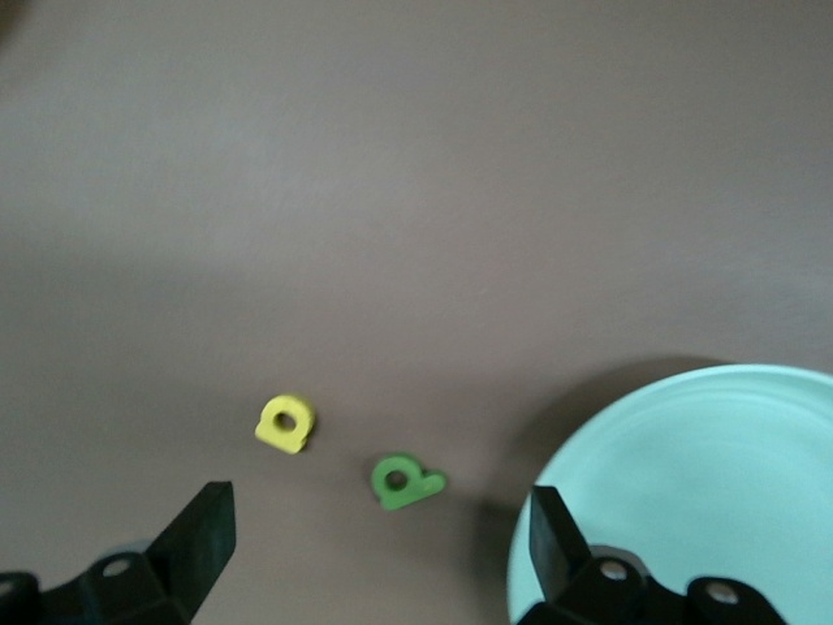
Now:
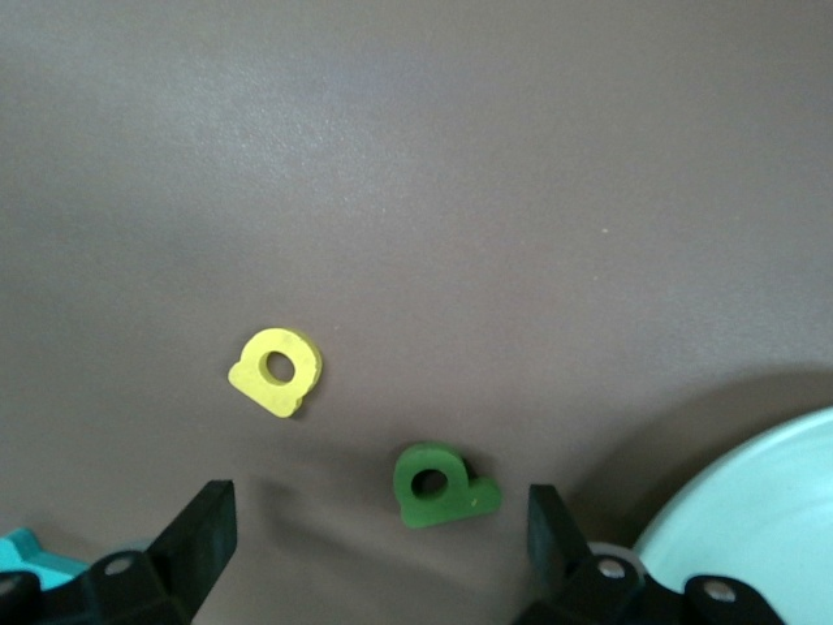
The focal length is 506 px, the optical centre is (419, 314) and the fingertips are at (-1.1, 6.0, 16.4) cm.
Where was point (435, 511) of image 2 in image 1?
[402, 497]
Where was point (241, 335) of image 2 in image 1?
[259, 404]
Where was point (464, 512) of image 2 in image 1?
[421, 494]
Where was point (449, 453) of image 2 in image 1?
[407, 458]
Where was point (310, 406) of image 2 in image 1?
[311, 442]
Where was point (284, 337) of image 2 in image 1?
[286, 401]
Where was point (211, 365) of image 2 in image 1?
[242, 427]
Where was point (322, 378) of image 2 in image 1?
[315, 422]
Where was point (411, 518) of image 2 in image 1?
[387, 504]
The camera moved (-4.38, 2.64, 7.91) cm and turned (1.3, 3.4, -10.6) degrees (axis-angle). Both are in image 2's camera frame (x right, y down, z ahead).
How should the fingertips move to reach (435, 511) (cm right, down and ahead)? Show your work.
Same point in image 1: (402, 497)
Lens distortion: small
With the camera's turn undone = (402, 497) rotated by (-1.3, -3.4, 10.6) degrees = (337, 502)
Parallax in x = 337 − 435 = -98 px
Pixels from centre = 337 − 419 = -82 px
Depth = (focal length × move right − pixels from centre × move ahead) ÷ parallax = (506 × (-4.38) − (-82) × 7.91) ÷ (-98) = (-2216.28 − (-648.62)) ÷ (-98) = -1567.66 ÷ (-98) = 16.0 cm
Right of the camera = (x − centre x) × depth ÷ focal length = (435 − 419) × 16.0 ÷ 506 = 0.5 cm
Down from the camera = (y − centre y) × depth ÷ focal length = (511 − 314) × 16.0 ÷ 506 = 6.2 cm
Offset = (right, down, depth) − fingertips = (0.5, 6.2, 16.0) − (-1.1, 6.0, 16.4) = (1.6, 0.2, -0.4) cm
Between the fingers? yes
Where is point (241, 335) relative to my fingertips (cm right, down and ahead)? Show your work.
Same point in image 1: (259, 404)
Lens distortion: small
With the camera's turn undone = (259, 404) rotated by (-1.3, -3.4, 10.6) degrees = (209, 383)
Parallax in y = 383 − 335 = 48 px
Pixels from centre = 383 − 314 = 69 px
Depth = (focal length × move down − pixels from centre × move ahead) ÷ parallax = (506 × 2.64 − 69 × 7.91) ÷ 48 = (1335.84 − 545.79) ÷ 48 = 790.05 ÷ 48 = 16.5 cm
Right of the camera = (x − centre x) × depth ÷ focal length = (241 − 419) × 16.5 ÷ 506 = -5.8 cm
Down from the camera = (y − centre y) × depth ÷ focal length = (335 − 314) × 16.5 ÷ 506 = 0.7 cm
Offset = (right, down, depth) − fingertips = (-5.8, 0.7, 16.5) − (-1.1, 6.0, 16.4) = (-4.7, -5.3, 0.1) cm
Between the fingers? no
